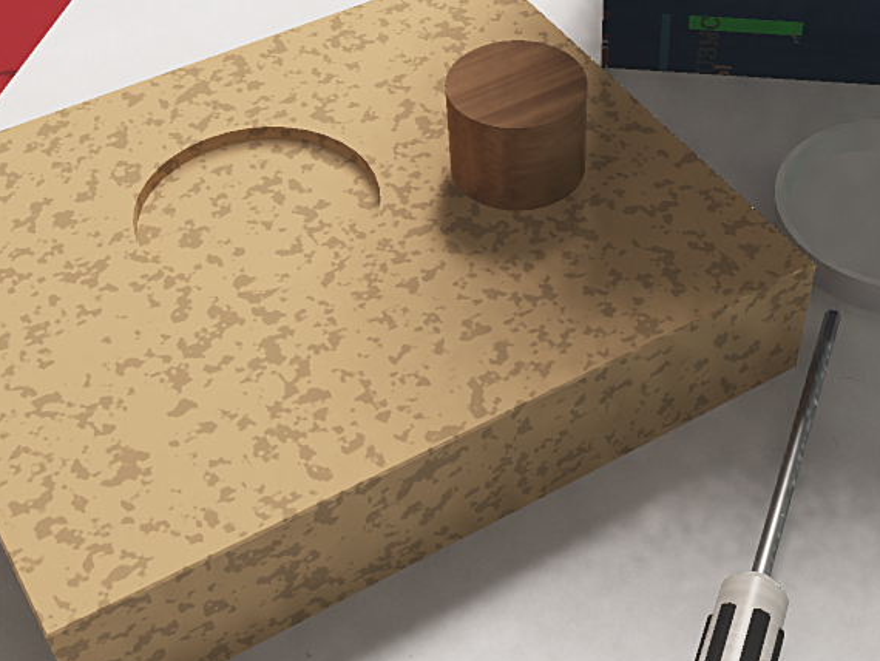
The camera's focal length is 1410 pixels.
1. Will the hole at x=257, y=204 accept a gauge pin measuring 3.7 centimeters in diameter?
yes
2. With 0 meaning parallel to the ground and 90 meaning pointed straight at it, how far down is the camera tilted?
47 deg
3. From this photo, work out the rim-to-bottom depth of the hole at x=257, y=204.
0.4 centimeters
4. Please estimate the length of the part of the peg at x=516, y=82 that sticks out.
2.2 centimeters
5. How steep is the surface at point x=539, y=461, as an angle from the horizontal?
90 deg
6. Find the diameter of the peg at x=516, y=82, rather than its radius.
3.0 centimeters
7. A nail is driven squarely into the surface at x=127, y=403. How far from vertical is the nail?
0 deg
